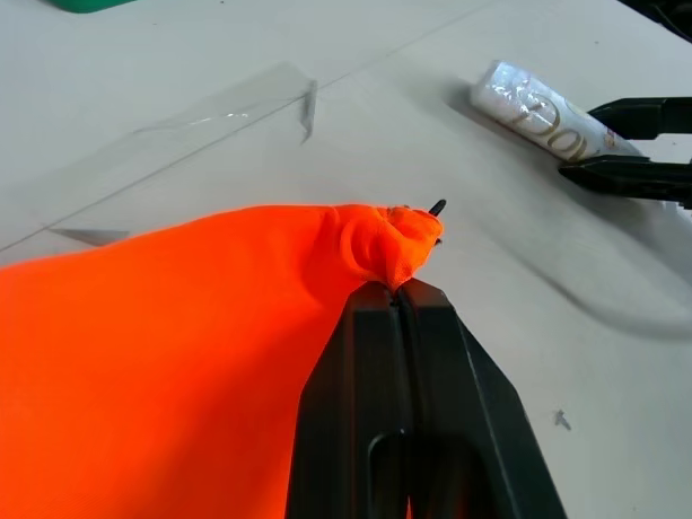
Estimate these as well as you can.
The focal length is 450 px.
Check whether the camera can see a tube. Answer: Yes
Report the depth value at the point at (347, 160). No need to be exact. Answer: 25 centimeters
